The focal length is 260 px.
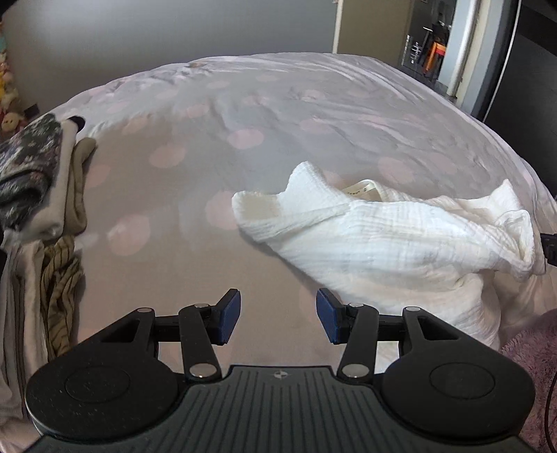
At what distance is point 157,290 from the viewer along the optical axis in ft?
0.92

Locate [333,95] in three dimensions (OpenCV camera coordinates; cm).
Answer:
(14.8, -37.4, 62.9)

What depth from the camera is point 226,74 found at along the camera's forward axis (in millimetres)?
730

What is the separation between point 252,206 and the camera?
0.32m

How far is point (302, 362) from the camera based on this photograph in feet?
0.78

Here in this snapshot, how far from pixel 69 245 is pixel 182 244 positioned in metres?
0.17

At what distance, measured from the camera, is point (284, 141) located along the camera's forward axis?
470mm

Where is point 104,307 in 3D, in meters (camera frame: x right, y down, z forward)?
(-0.217, 0.094, 0.258)

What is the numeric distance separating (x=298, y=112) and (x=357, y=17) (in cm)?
158.8

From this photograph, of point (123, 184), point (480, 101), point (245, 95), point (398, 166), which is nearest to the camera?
point (123, 184)

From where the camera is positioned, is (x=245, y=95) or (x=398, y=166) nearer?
(x=398, y=166)

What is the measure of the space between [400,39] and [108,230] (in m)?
2.48

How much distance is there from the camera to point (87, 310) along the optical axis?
25.0cm

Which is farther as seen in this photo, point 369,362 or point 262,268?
point 262,268

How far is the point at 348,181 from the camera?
40.7cm

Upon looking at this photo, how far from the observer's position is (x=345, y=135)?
1.623 feet

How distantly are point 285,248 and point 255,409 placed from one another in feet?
0.80
